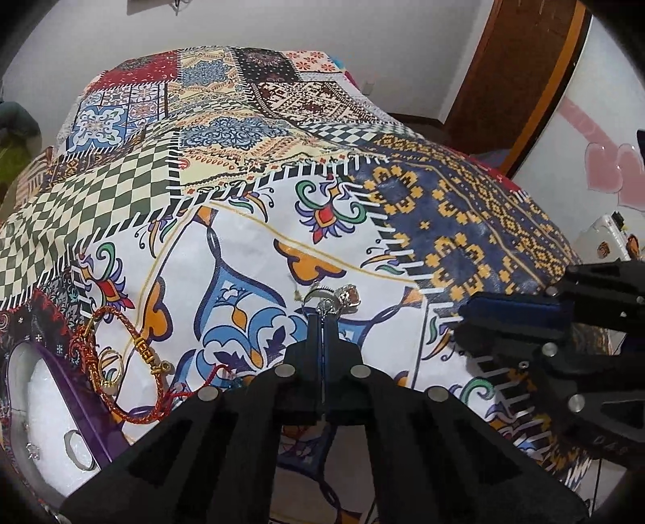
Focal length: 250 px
Query: Is it the surface at column 277, row 94 or the surface at column 233, row 193 that's farther from the camera?
Result: the surface at column 277, row 94
Query: What's the depth to the surface at column 405, row 313?
Result: 128 mm
Query: What is the range offset of the surface at column 306, row 146 behind the surface at column 421, row 234?
Result: 38 mm
Query: How much depth separates the surface at column 147, row 287 from the surface at column 207, row 101?
Result: 253 mm
